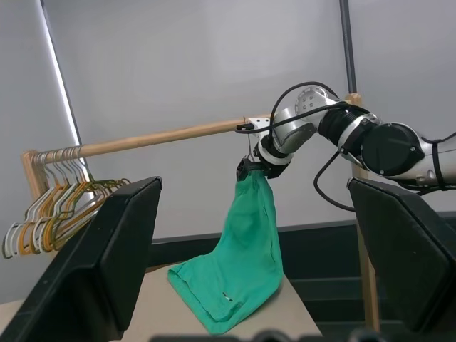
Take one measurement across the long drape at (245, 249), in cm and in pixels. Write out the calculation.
True size ≈ 23.1 cm
Edges: (196, 316), (275, 210)
Apparent size = √((275 − 196)² + (316 − 210)²) = 132 px
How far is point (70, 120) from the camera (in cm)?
112.7
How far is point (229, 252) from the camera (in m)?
0.61
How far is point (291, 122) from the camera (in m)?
0.44
